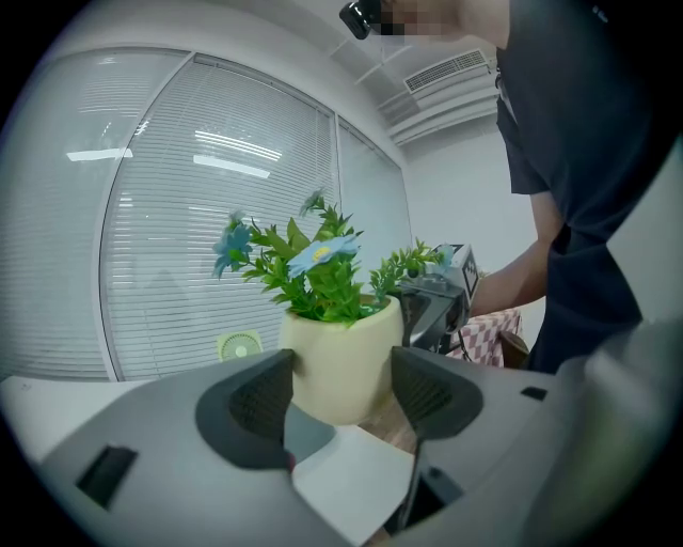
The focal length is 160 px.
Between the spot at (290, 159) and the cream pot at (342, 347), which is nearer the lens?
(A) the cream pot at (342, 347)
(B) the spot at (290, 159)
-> A
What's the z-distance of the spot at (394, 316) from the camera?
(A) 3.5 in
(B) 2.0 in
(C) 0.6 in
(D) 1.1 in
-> A
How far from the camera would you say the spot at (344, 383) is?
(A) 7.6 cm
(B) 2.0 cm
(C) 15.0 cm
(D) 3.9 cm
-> A
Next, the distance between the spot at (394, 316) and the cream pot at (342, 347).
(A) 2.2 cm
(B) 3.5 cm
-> B
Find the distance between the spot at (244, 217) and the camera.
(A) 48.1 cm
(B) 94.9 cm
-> A
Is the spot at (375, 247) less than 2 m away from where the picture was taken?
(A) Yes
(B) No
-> A
